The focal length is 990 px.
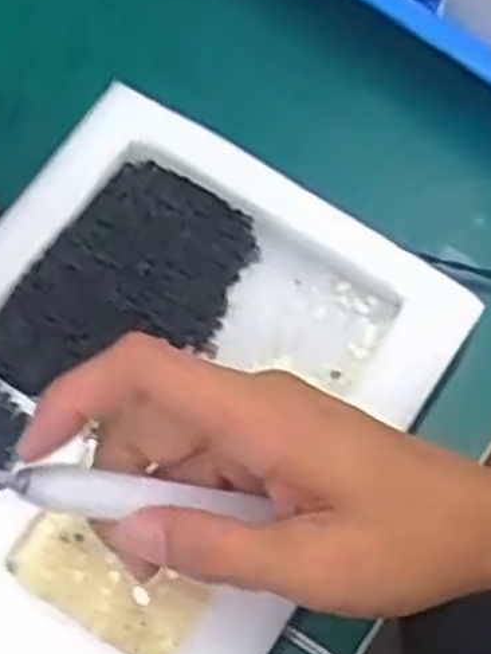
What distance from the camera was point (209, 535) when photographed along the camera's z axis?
29.8cm

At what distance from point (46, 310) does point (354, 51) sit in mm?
203

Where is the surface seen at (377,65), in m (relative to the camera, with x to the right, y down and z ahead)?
(0.063, -0.123, 0.487)

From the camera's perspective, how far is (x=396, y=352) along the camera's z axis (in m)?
0.41

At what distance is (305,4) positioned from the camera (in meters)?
0.50

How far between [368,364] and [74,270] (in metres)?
0.13

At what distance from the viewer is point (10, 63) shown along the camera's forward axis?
479 millimetres

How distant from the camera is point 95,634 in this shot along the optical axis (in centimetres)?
35.2

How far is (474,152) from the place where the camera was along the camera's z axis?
1.569 feet

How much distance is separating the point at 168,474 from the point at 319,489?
61 millimetres

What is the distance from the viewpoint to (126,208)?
1.389 ft

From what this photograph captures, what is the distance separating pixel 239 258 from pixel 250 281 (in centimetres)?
1.1

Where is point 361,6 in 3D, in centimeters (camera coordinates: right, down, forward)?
(5.5, -15.1, 48.7)

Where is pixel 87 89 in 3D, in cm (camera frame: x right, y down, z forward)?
(-7.5, -11.2, 48.5)

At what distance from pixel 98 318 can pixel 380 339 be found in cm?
11.7

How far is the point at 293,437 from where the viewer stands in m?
0.29

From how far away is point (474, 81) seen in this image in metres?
0.47

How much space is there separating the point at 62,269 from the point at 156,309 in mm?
41
